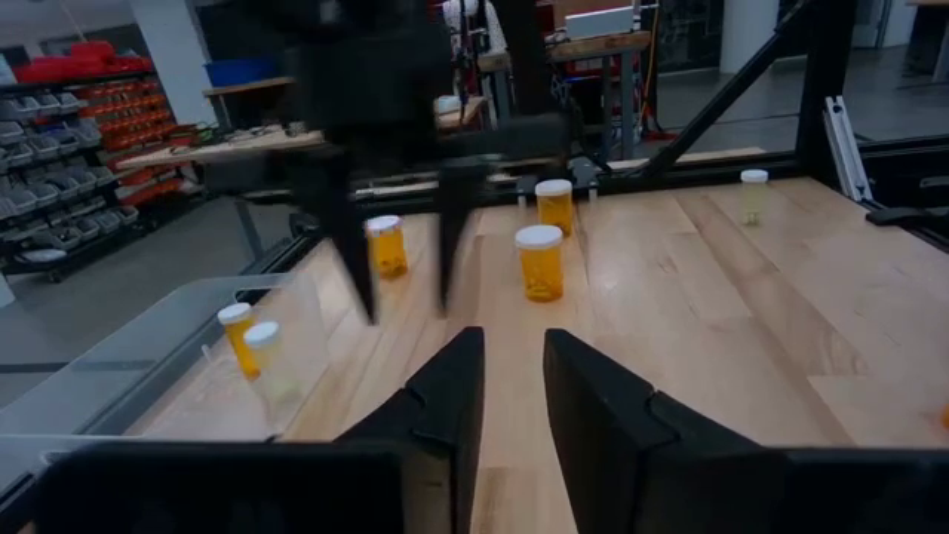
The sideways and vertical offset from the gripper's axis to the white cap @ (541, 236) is 2.0 in right and 2.7 in down.
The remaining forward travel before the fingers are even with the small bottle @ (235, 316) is 10.6 in.
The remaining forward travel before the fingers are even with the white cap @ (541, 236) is 13.7 in.
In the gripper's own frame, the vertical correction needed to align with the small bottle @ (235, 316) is 4.6 in down.
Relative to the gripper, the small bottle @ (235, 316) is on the left.
